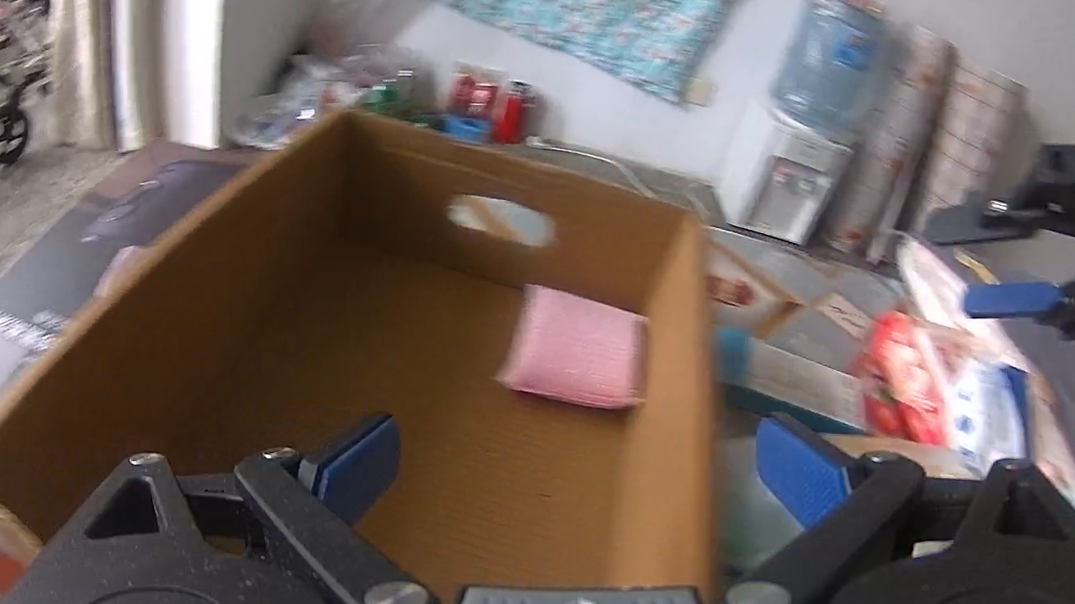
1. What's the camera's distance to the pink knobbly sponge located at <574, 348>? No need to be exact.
Roughly 398 mm.
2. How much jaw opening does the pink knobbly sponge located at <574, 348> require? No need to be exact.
It's about 85 mm across.
